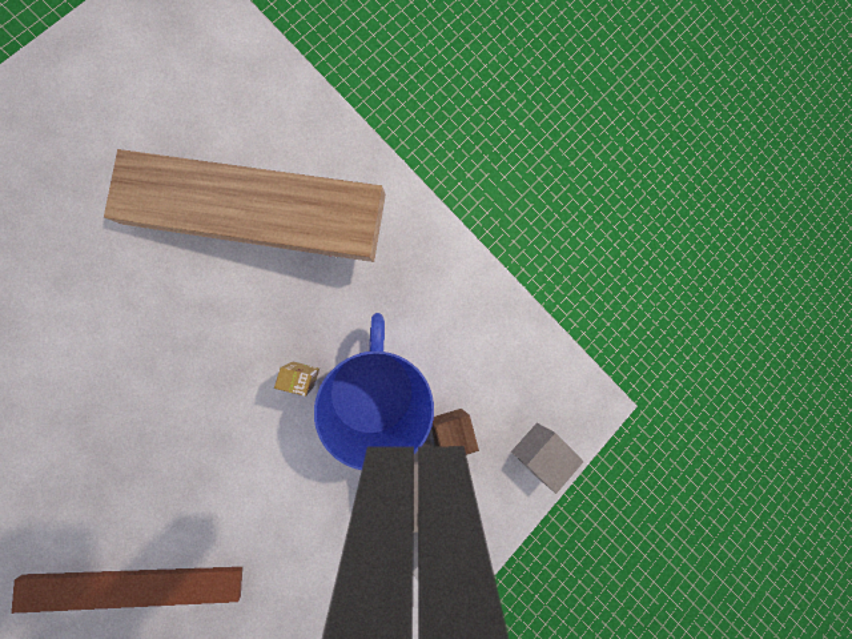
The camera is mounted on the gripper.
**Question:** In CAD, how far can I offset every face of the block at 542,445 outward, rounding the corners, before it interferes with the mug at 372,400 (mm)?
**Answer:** 108

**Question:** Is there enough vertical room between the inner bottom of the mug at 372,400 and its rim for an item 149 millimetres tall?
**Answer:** no

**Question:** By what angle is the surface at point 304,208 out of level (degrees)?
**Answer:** 12

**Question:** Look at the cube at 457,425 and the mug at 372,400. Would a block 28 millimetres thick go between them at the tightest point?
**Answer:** no

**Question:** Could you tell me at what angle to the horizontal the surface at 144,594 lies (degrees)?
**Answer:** 0

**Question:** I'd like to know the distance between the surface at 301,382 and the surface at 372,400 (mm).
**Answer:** 81

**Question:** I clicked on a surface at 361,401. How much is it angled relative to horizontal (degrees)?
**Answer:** 0

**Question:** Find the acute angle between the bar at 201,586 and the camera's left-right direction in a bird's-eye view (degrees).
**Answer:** 3

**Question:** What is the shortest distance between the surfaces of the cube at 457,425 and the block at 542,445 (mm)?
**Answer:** 43

